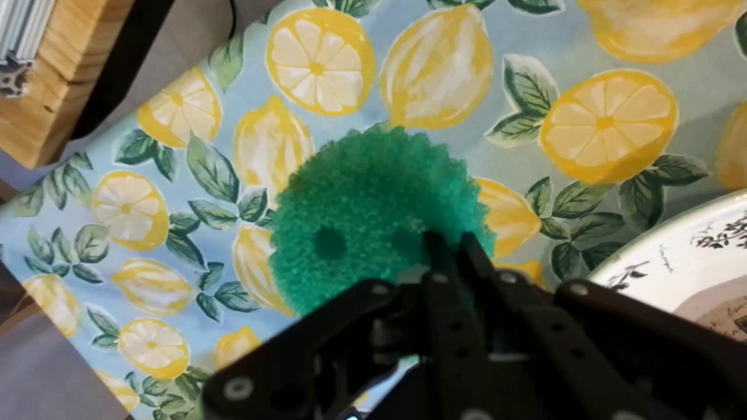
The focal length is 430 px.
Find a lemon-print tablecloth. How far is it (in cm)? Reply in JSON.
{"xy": [526, 35], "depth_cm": 27.7}
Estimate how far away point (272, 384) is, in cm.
8.5
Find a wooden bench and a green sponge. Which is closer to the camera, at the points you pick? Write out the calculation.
Wooden bench: at (69, 87), depth ≈ 34.9 cm
Green sponge: at (362, 210), depth ≈ 16.3 cm
Depths: 16.3 < 34.9
Closer: green sponge
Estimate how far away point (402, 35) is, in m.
0.291
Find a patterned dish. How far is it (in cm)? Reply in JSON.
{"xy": [677, 263], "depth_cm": 29.3}
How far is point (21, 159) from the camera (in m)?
0.381
